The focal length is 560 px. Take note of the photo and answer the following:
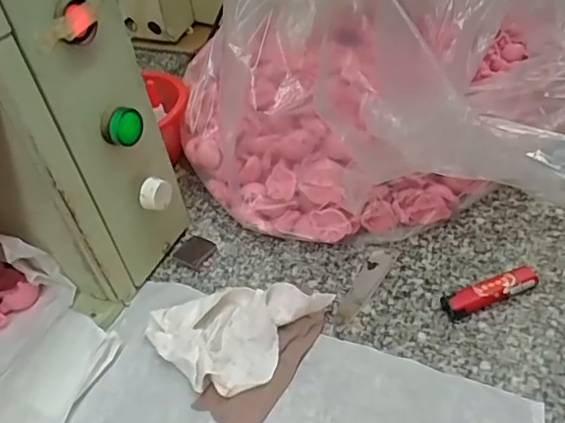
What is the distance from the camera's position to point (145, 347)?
43.2 centimetres

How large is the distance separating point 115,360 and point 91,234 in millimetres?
96

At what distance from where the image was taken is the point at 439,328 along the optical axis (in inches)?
16.04

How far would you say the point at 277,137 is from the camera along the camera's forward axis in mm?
516

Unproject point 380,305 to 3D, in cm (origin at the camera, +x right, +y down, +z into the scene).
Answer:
(7.6, 7.3, 43.2)

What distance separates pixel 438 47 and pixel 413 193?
5.03 inches

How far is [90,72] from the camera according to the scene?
376 mm

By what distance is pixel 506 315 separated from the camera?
1.335ft

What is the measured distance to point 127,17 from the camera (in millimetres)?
822

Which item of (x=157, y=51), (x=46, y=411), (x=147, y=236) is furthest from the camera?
(x=157, y=51)

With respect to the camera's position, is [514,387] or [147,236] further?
[147,236]

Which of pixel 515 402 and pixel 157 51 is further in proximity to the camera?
pixel 157 51

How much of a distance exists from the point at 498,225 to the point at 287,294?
202 millimetres

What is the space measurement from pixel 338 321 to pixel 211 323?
98 mm

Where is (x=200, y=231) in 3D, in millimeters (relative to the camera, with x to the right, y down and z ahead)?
(-75, 18, 526)

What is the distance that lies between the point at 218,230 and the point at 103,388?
168mm

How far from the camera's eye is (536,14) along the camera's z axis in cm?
46.0

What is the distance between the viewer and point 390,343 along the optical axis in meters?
0.406

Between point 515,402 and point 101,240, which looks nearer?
point 515,402

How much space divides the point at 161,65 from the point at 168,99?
0.243 m

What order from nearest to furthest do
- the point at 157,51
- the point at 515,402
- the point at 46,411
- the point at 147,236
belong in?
the point at 515,402, the point at 46,411, the point at 147,236, the point at 157,51

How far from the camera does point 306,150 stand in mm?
512

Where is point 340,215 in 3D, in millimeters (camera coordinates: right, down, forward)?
(50, 3, 475)
